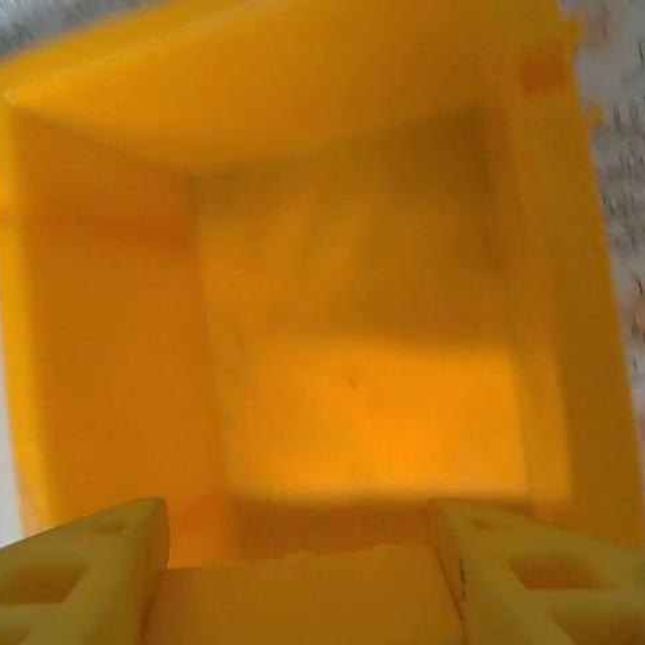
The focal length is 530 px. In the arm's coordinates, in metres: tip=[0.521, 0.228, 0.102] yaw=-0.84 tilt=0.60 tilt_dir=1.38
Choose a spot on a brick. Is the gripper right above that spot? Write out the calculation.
Brick: pixel (301, 598)
Spot straight below the gripper: (389, 440)
Offset right in the picture ~ 0.005 m, ignoring height (the point only appears left of the landing spot because of the viewpoint)
Offset up in the picture ~ -0.007 m
Picture right, in the arm's axes = (cos(yaw), sin(yaw)) = (cos(-0.84), sin(-0.84)) = (0.667, -0.745)
Picture up, in the arm's axes = (-sin(yaw), cos(yaw)) = (0.745, 0.667)
Move = offset right * picture right + offset up * picture up = 0.005 * (0.667, -0.745) + (-0.007) * (0.745, 0.667) = (-0.002, -0.008) m
Goal = tip + move = (0.521, 0.228) + (-0.002, -0.008) = (0.519, 0.220) m
Length of the move = sqrt((-0.002)**2 + (-0.008)**2) = 0.008 m
Lined up (within 0.02 m)? 0.008 < 0.02, so yes
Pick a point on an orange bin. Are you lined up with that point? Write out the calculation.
Orange bin: pixel (100, 336)
Spot straight below the gripper: (389, 440)
Offset right in the picture ~ -0.060 m
Offset up in the picture ~ 0.034 m
Picture right, in the arm's axes = (cos(yaw), sin(yaw)) = (cos(-0.84), sin(-0.84)) = (0.667, -0.745)
Picture up, in the arm's axes = (-sin(yaw), cos(yaw)) = (0.745, 0.667)
Move = offset right * picture right + offset up * picture up = -0.060 * (0.667, -0.745) + 0.034 * (0.745, 0.667) = (-0.015, 0.067) m
Goal = tip + move = (0.521, 0.228) + (-0.015, 0.067) = (0.506, 0.295) m
Length of the move = sqrt((-0.015)**2 + 0.067**2) = 0.069 m
Lined up (within 0.02 m)? 0.069 >= 0.02, so no
